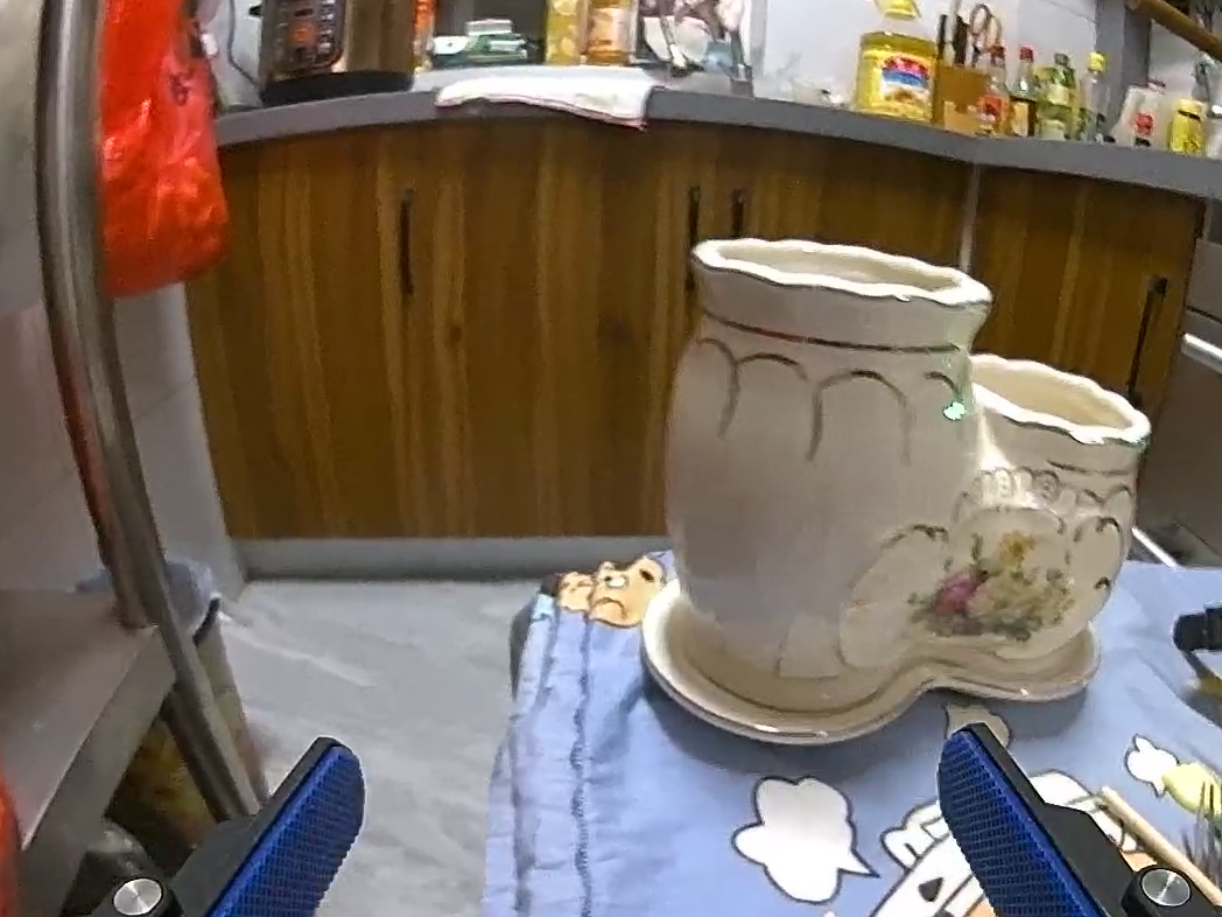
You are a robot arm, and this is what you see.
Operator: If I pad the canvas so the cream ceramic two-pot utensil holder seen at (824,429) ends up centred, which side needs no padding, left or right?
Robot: Left
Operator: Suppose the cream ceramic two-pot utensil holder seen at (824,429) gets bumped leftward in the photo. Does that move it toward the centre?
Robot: Yes
